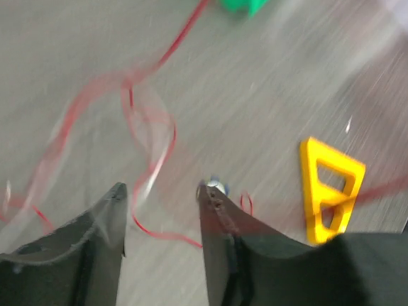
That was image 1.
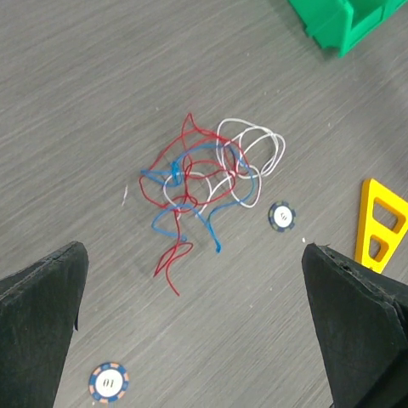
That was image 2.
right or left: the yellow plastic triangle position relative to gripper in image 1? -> Right
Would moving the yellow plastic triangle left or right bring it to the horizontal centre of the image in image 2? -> Left
